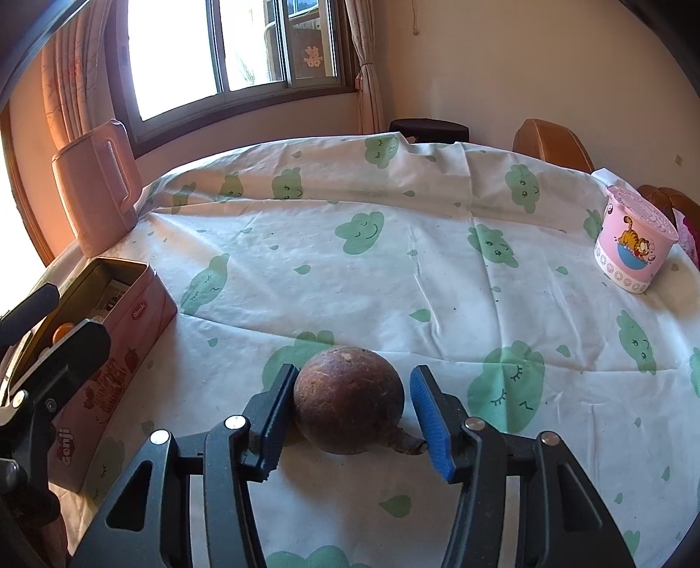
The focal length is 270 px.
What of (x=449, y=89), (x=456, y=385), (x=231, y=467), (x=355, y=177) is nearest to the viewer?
(x=231, y=467)

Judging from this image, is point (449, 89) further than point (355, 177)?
Yes

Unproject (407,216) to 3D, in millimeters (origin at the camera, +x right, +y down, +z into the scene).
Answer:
(53, -84, 253)

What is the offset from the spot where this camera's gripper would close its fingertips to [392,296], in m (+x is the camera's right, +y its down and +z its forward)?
(0.026, -0.040, 0.053)

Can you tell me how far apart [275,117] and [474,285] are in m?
1.599

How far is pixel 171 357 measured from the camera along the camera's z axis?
6.11 inches

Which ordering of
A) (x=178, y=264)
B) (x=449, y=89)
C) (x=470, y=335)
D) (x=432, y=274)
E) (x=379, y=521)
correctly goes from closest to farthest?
1. (x=379, y=521)
2. (x=470, y=335)
3. (x=432, y=274)
4. (x=178, y=264)
5. (x=449, y=89)

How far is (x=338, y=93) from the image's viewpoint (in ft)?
5.106

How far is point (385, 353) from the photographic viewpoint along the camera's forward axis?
0.150 metres

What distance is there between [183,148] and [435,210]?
123.0cm

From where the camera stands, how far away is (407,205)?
10.54 inches

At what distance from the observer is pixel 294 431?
11.9cm

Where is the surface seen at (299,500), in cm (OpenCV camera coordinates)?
(-2.5, 9.1, 9.7)

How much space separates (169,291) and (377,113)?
2232 mm

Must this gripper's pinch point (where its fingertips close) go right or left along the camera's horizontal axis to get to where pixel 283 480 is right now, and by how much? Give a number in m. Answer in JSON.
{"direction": "left", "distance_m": 0.034}

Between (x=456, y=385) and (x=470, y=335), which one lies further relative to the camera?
(x=470, y=335)

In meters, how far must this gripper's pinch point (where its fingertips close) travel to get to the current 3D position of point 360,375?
0.033

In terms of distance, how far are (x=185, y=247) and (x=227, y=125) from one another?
1.220 m

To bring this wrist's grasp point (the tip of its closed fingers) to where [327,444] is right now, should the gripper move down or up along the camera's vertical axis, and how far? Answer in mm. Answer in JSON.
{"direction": "down", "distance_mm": 19}

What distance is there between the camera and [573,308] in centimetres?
15.8

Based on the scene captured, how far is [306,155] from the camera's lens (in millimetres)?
301

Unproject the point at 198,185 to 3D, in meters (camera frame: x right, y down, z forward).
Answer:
(-0.236, -0.178, 0.334)

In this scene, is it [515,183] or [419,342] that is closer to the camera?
[419,342]

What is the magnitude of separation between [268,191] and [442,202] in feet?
0.694

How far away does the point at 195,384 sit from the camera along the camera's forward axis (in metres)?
0.141

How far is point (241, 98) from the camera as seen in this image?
1.054 meters

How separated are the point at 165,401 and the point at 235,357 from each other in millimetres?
58
